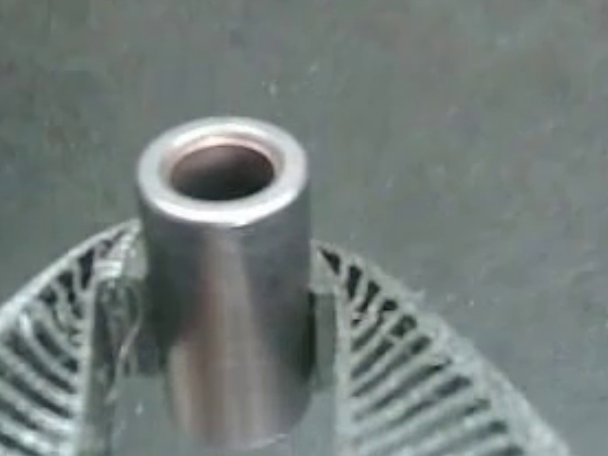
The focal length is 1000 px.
The sleeve at (223, 261) lies at a distance from point (472, 272) of about 136 millimeters.
Point (153, 40) lies at a distance from point (426, 146) of about 74 millimeters.
Point (56, 212) lies at a distance from point (351, 73) of about 81 millimeters.
Point (27, 335) lies at a distance from point (554, 413) of about 154 millimeters.
The distance from the camera to the sleeve at (223, 261) is 110 millimeters.
For point (27, 335) versus point (554, 413), closer to the camera is point (27, 335).
From the viewpoint of this photo, point (351, 73) is 245 millimeters away.
